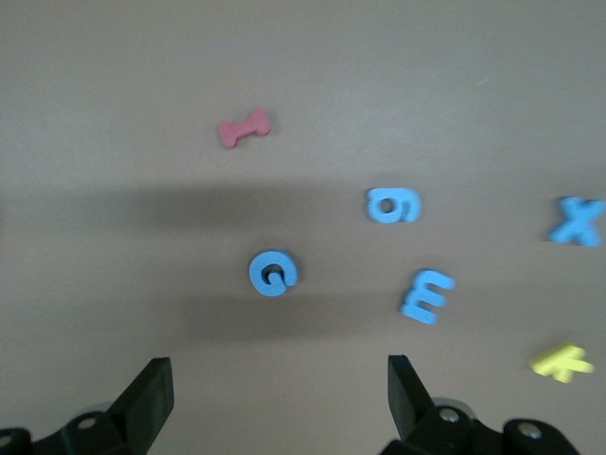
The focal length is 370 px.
(1) Does reaching the yellow letter near (x=561, y=360) mean moving the hand left or right?
Solution: right
(2) how far forward must the claw go to be level with the yellow letter near (x=561, y=360)
Report lengths in inches.
Solution: 3.4
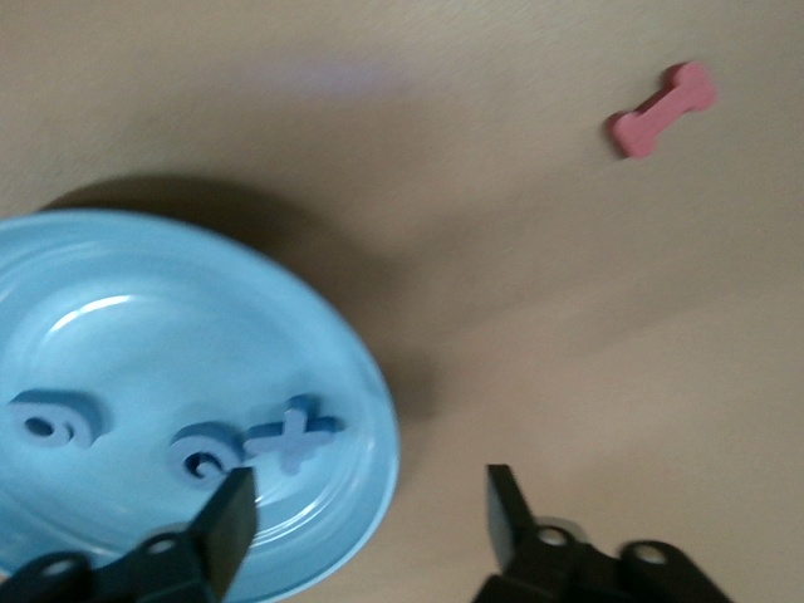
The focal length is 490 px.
(3) Does reaching the dark red letter near (x=662, y=109) mean moving the hand left or right?
Solution: right
(4) how far forward must the claw go to be level with the dark red letter near (x=662, y=109)
Report lengths in inches.
Solution: 0.5
